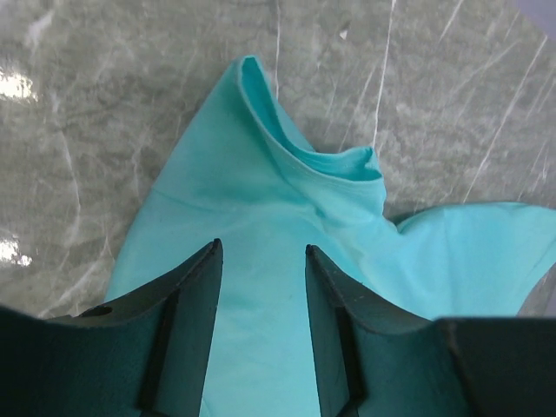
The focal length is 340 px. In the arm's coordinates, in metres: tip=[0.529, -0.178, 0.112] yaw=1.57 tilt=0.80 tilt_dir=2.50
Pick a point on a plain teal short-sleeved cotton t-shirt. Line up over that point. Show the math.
Plain teal short-sleeved cotton t-shirt: pixel (244, 182)
Going straight down, the gripper lands at: (195, 205)
Offset right in the image ≈ 0.034 m
Offset up in the image ≈ 0.013 m
Image right, in the arm's axes = (cos(yaw), sin(yaw)) = (cos(1.57), sin(1.57)) = (0.001, 1.000)
Image up, in the arm's axes = (-sin(yaw), cos(yaw)) = (-1.000, 0.001)
Move = offset right × image right + offset up × image up = 0.034 × (0.001, 1.000) + 0.013 × (-1.000, 0.001) = (-0.013, 0.034) m
New position = tip + move = (0.529, -0.178) + (-0.013, 0.034) = (0.516, -0.144) m
Distance to move = √((-0.013)² + 0.034²) = 0.036 m
Lined up to begin with (within 0.02 m)? 0.036 ≥ 0.02, so no
